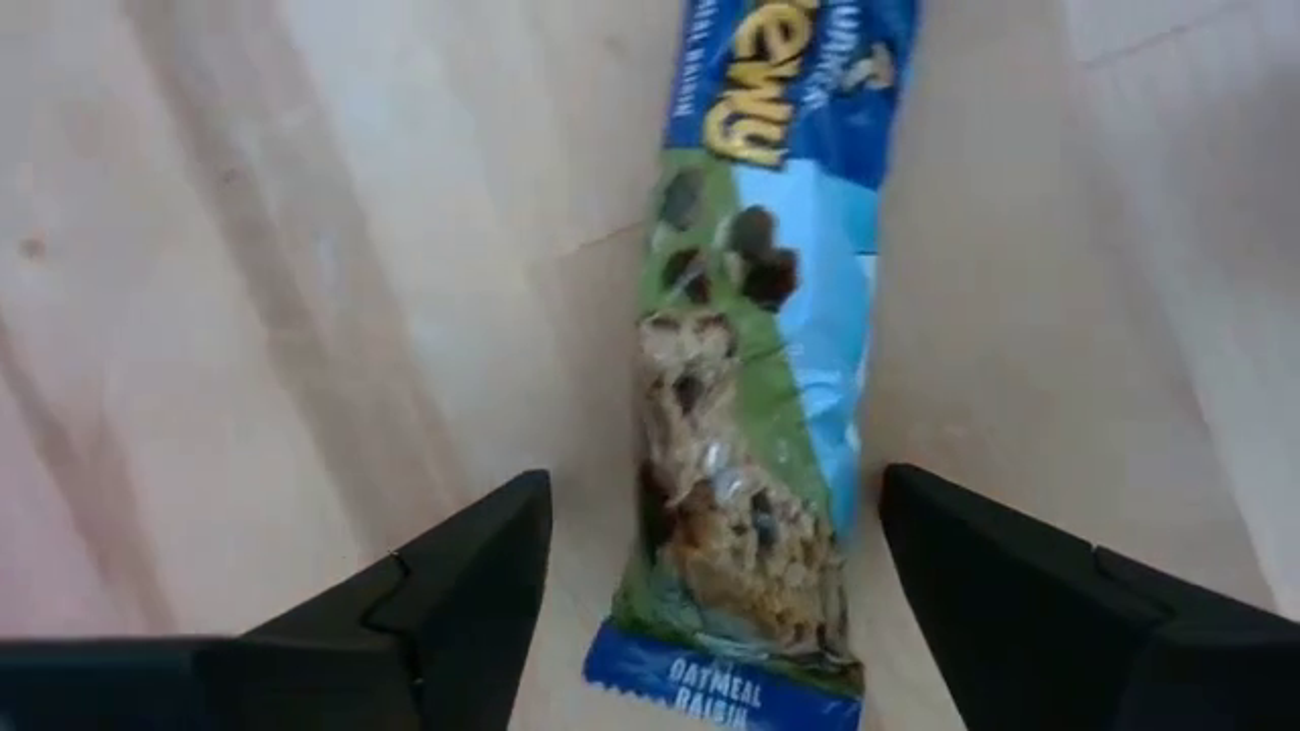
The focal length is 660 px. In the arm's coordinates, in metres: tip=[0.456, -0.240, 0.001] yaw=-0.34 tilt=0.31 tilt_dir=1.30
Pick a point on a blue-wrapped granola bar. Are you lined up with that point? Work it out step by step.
Blue-wrapped granola bar: pixel (762, 366)
Spot straight below the gripper: (716, 487)
Offset right in the image ≈ 0.004 m
Offset up in the image ≈ 0.022 m
Image right, in the arm's axes = (cos(yaw), sin(yaw)) = (cos(-0.34), sin(-0.34)) = (0.943, -0.333)
Image up, in the arm's axes = (-sin(yaw), cos(yaw)) = (0.333, 0.943)
Move = offset right * image right + offset up * image up = 0.004 * (0.943, -0.333) + 0.022 * (0.333, 0.943) = (0.011, 0.019) m
Target = tip + move = (0.456, -0.240) + (0.011, 0.019) = (0.467, -0.221) m
Distance to move = sqrt(0.011^2 + 0.019^2) = 0.022 m
Lined up (within 0.02 m)? 0.022 >= 0.02, so no
